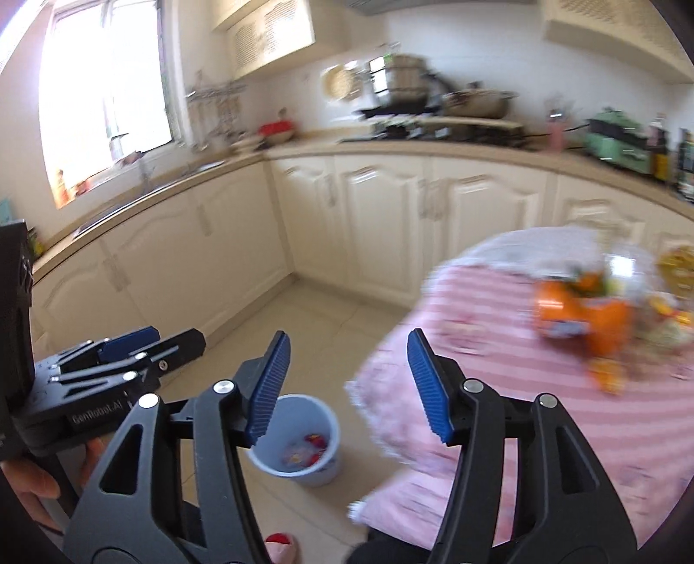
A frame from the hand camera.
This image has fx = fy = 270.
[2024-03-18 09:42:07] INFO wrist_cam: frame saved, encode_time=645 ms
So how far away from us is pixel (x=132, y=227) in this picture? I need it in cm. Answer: Roughly 75.9 cm from the viewpoint.
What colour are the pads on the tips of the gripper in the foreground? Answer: blue
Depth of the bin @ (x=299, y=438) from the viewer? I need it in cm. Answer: Depth: 75.8 cm.
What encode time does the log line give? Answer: 645 ms
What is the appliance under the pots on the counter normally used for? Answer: cooking food
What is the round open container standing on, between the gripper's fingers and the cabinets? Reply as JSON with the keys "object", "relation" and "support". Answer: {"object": "round open container", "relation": "on", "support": "floor"}
